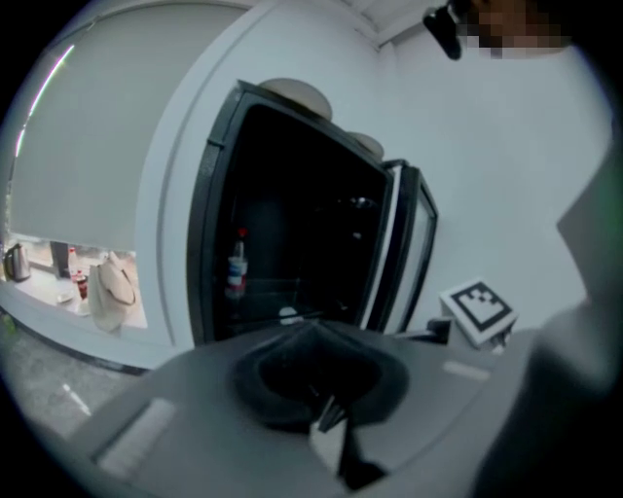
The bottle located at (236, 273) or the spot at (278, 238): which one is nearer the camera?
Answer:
Closer: the bottle located at (236, 273)
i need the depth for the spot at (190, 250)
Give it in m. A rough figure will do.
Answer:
Its depth is about 0.14 metres.
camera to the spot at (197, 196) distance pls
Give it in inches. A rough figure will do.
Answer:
The camera is 5 inches from the spot at (197, 196).
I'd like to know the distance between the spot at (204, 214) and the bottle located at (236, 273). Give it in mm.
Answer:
roughly 306 millimetres
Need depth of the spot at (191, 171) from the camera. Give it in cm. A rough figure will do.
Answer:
Its depth is about 39 centimetres.
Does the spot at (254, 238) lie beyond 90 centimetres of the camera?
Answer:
No
